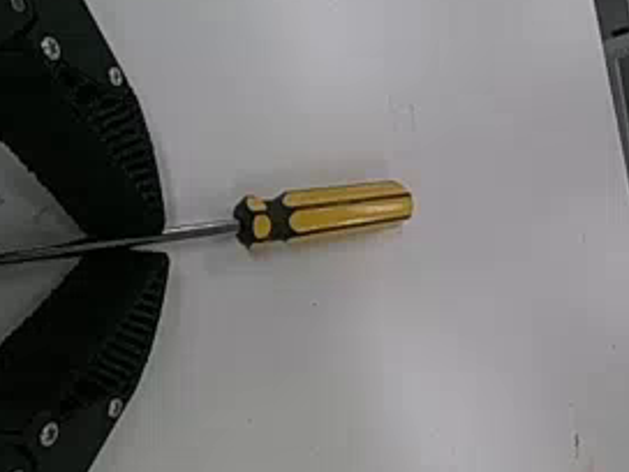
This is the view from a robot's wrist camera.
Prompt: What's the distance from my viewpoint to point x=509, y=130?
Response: 11 in

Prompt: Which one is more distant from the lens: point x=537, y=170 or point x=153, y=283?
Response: point x=537, y=170

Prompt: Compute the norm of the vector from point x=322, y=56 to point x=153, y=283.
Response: 5 in

